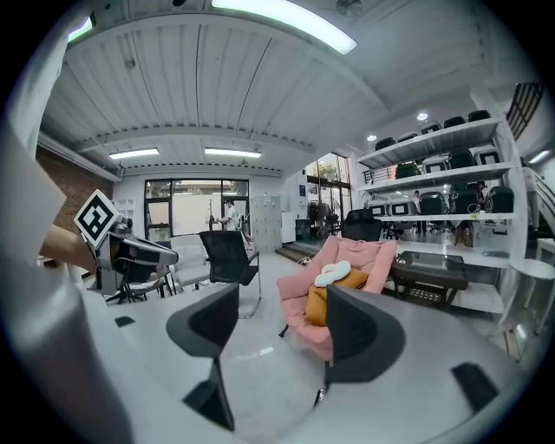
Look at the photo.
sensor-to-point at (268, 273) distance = 2.60 m.
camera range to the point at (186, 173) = 3.72 m.
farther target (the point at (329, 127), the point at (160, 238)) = The point at (160, 238).
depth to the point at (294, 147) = 2.90 m.
